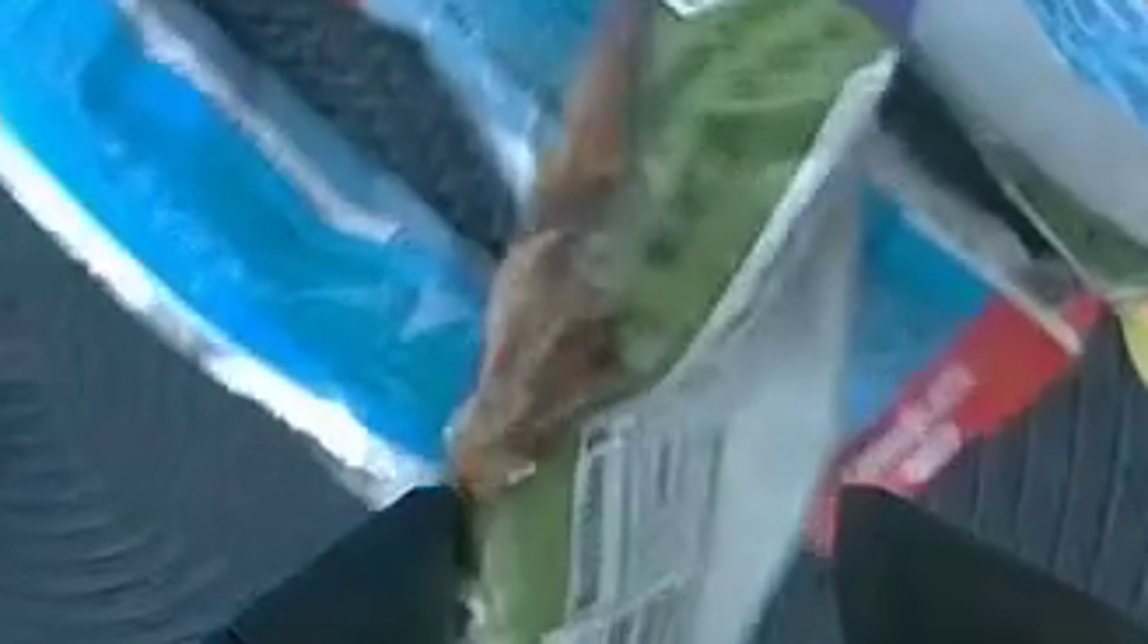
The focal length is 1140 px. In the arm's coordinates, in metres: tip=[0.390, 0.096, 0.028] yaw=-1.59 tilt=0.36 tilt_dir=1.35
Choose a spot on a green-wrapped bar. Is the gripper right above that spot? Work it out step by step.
Green-wrapped bar: pixel (677, 295)
Where the gripper would land: (652, 528)
Error right in the picture: about 0.003 m
Error up in the picture: about 0.025 m
Picture right, in the arm's axes = (cos(yaw), sin(yaw)) = (cos(-1.59), sin(-1.59)) = (-0.019, -1.000)
Picture up, in the arm's axes = (-sin(yaw), cos(yaw)) = (1.000, -0.019)
Move = error right * picture right + error up * picture up = 0.003 * (-0.019, -1.000) + 0.025 * (1.000, -0.019) = (0.025, -0.003) m
Target = tip + move = (0.390, 0.096) + (0.025, -0.003) = (0.415, 0.093) m
Length of the move = sqrt(0.025^2 + (-0.003)^2) = 0.025 m
Lined up (within 0.02 m)? 0.025 >= 0.02, so no
